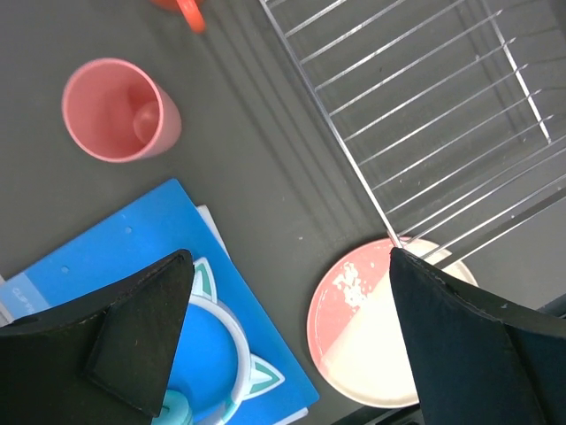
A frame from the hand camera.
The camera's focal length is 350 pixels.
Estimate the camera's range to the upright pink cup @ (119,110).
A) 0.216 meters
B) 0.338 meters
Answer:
B
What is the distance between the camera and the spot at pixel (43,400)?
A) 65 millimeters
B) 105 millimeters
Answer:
A
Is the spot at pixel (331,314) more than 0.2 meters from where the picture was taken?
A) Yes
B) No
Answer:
A
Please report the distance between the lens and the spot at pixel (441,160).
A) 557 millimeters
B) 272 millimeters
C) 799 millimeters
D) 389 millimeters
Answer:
D
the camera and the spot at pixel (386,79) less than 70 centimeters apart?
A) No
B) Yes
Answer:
B
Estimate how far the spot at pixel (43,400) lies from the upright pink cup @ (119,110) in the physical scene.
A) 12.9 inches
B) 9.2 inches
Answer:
A
